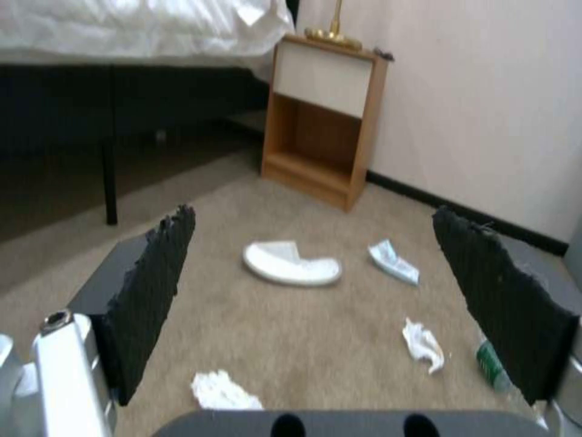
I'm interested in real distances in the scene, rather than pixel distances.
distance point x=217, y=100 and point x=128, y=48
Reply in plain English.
The Euclidean distance from point x=217, y=100 to point x=128, y=48 measures 0.418 metres.
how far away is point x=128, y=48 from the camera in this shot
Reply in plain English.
Point x=128, y=48 has a depth from the camera of 0.640 metres.
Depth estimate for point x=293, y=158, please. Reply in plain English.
Point x=293, y=158 lies at roughly 1.322 metres from the camera.
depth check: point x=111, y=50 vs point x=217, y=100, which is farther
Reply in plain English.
Of point x=111, y=50 and point x=217, y=100, the more distant from the viewpoint is point x=217, y=100.
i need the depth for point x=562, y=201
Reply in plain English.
In this image, the depth of point x=562, y=201 is roughly 1.177 metres.
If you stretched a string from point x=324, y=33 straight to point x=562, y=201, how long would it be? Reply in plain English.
Point x=562, y=201 lies at a distance from point x=324, y=33 of about 1.073 metres.
